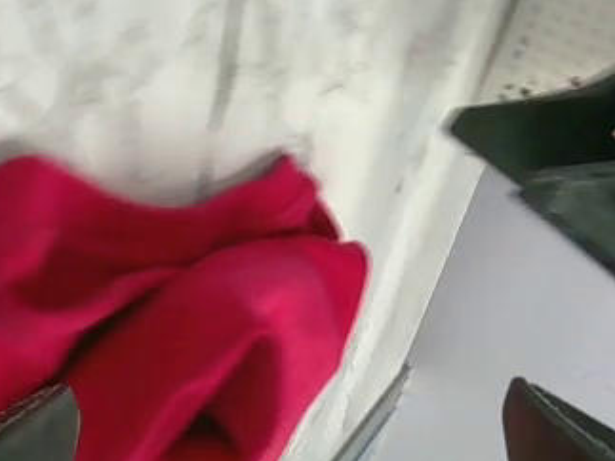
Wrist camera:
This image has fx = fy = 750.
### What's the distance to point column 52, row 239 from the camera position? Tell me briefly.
The distance from the camera to point column 52, row 239 is 0.172 m.

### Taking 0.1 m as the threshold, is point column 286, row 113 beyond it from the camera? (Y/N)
Y

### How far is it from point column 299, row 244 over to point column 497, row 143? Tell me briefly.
Measured point to point, point column 299, row 244 and point column 497, row 143 are 0.140 m apart.

